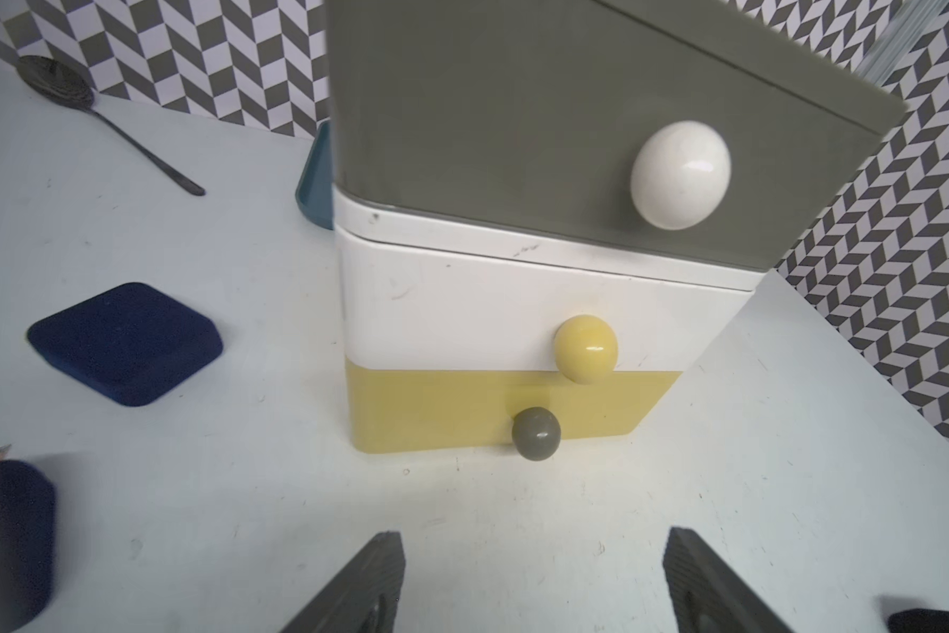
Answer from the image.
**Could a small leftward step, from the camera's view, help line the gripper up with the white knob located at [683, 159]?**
No

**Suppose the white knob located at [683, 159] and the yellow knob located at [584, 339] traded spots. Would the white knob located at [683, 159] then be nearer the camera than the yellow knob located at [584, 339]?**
No

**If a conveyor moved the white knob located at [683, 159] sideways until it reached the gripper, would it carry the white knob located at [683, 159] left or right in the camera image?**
Left

